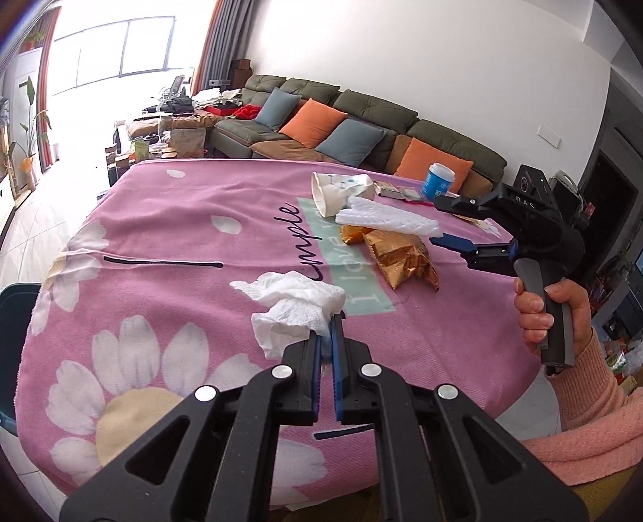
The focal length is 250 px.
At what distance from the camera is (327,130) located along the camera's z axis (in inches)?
65.03

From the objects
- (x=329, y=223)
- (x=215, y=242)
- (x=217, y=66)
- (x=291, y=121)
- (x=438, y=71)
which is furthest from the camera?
(x=217, y=66)

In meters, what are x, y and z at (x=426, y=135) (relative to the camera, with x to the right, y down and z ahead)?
(0.686, -0.829, 1.419)

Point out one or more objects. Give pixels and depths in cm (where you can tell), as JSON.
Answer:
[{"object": "white foam net sleeve", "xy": [388, 222]}, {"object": "crumpled white tissue", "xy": [295, 309], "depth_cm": 11.9}, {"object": "pink flowered cloth", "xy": [169, 249], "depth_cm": 18.3}, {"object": "paper cup", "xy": [340, 192], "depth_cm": 29.6}, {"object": "crinkled gold wrapper", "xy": [402, 257], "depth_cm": 23.5}]

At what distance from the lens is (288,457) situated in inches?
3.84

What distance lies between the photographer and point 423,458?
40 millimetres

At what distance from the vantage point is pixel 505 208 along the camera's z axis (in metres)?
0.17

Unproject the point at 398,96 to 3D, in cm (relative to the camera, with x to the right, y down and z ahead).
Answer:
(56.8, -124.5, 154.9)

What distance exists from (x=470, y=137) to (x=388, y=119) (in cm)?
60.7

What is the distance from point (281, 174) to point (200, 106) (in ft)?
8.70

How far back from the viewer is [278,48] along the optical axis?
6.972ft

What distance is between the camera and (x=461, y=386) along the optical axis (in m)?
0.16

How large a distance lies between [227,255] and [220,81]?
3470 millimetres

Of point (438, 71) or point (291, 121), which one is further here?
point (291, 121)

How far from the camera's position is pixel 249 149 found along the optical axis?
158.8 centimetres

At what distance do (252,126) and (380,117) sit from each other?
1.03 meters

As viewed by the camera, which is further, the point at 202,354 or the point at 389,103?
the point at 389,103

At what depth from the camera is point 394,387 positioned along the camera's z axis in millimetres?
69
